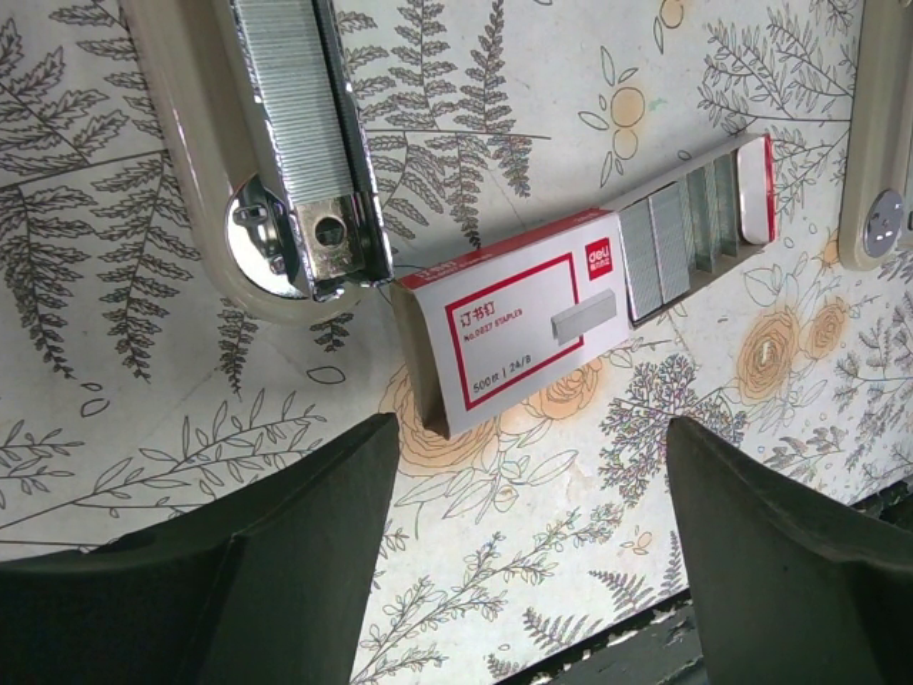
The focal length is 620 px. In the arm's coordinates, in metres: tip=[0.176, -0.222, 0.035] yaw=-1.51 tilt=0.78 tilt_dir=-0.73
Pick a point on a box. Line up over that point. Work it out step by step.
Box: at (511, 313)
Spot straight below the gripper: (513, 413)
Error right in the picture ~ 0.001 m
Error up in the picture ~ 0.026 m
Picture right, in the arm's axes = (cos(yaw), sin(yaw)) = (cos(-1.51), sin(-1.51)) = (0.061, -0.998)
Picture up, in the arm's axes = (-sin(yaw), cos(yaw)) = (0.998, 0.061)
Move = error right * picture right + error up * picture up = 0.001 * (0.061, -0.998) + 0.026 * (0.998, 0.061) = (0.026, 0.001) m
Goal = tip + move = (0.176, -0.222) + (0.026, 0.001) = (0.202, -0.221) m
Distance to move = sqrt(0.026**2 + 0.001**2) = 0.026 m
Lined up before moving (within 0.02 m)? 0.026 >= 0.02, so no
